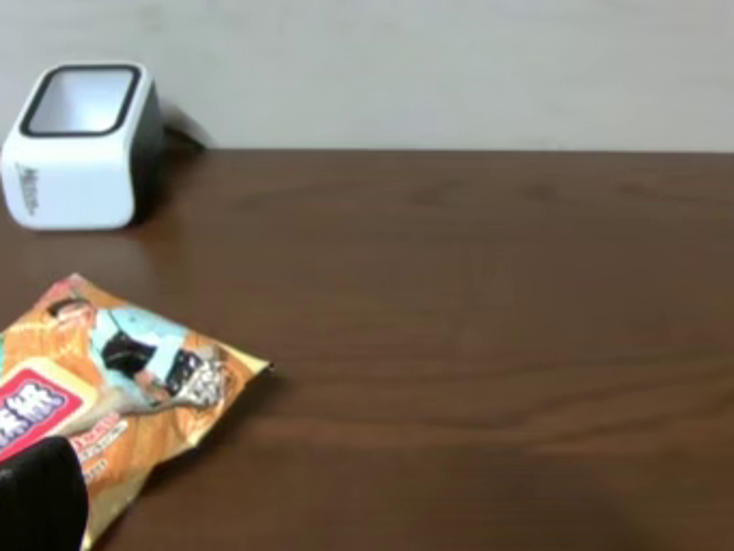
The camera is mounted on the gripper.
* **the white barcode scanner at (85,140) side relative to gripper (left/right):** left
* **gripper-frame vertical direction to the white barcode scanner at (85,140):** down
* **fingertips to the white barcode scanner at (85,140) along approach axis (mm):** 372
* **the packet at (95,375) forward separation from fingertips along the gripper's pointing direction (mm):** 178
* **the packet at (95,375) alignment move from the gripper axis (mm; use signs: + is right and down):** (-146, 104)
